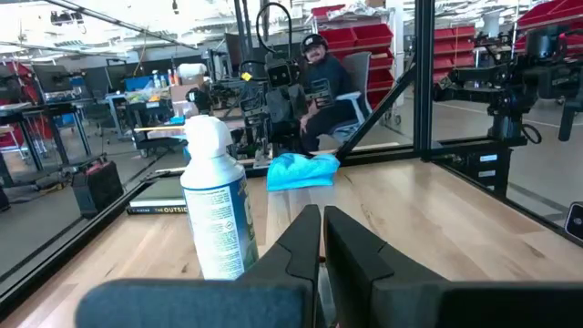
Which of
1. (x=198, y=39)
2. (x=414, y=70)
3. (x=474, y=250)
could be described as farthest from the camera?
(x=198, y=39)

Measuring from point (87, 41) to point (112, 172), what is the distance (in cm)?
245.2

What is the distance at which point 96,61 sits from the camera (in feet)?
13.989

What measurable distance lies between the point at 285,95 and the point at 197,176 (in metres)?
0.353

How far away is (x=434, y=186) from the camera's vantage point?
2.009 ft

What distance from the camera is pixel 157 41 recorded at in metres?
4.252

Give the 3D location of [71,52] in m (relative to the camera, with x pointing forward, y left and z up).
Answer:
(4.129, 3.143, 1.616)

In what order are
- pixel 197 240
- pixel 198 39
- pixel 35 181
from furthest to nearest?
pixel 198 39, pixel 35 181, pixel 197 240

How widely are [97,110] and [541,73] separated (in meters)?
5.190

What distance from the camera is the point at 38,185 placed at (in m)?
3.451

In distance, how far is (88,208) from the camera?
2681 millimetres

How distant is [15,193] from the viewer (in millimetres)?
3446

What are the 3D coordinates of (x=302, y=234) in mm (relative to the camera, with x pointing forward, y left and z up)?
(78, -2, -18)

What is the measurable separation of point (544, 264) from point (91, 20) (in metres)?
5.310

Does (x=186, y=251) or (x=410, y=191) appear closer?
(x=186, y=251)

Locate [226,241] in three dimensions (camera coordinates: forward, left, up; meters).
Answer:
(0.307, 0.070, -0.079)

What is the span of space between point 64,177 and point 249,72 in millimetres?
4017

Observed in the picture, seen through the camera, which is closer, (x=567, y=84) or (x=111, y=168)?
(x=567, y=84)

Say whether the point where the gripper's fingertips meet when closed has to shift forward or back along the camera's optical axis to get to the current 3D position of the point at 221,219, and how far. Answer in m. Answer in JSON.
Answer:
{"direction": "forward", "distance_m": 0.190}

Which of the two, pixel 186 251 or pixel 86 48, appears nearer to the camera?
pixel 186 251

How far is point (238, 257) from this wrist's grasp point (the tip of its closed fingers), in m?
0.232

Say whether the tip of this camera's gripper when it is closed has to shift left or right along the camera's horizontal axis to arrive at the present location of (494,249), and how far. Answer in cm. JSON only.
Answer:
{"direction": "right", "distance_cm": 26.5}

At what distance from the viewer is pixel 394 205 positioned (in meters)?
0.552

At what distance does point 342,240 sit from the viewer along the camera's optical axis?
0.077 m

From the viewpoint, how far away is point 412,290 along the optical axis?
0.044 metres

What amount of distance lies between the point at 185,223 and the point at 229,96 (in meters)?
2.280

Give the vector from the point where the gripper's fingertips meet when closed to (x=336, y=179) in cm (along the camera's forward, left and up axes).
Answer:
(60.2, -9.4, -1.1)
